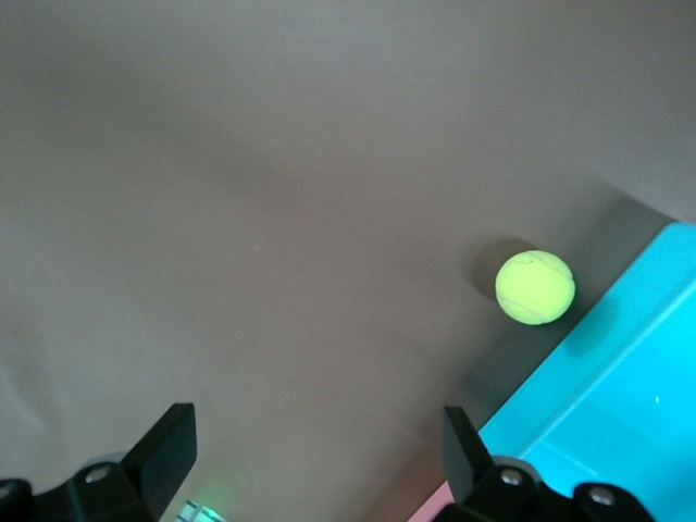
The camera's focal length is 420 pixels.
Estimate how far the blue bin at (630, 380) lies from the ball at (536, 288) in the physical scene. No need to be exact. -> approx 0.17 meters
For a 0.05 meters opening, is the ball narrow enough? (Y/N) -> N
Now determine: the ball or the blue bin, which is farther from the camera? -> The blue bin is further.
